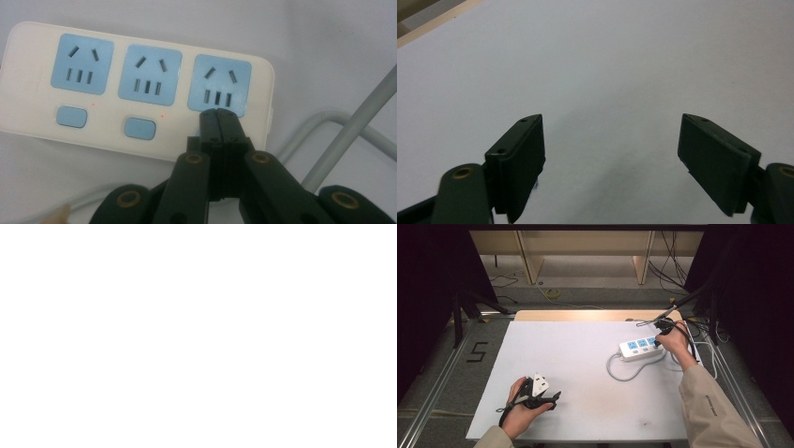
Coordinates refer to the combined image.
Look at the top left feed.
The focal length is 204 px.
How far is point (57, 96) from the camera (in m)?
0.12
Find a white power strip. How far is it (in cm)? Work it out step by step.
Location: (141, 135)
Edges: (126, 152), (144, 39)
Size in the image = √((144 − 126)² + (152 − 39)²) = 114 px
Actual size ≈ 6.9 cm
Depth = focal length × actual size ÷ size in the image = 204 × 6.9 ÷ 114 = 12.3 cm
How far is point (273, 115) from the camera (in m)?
0.15
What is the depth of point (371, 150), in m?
0.15
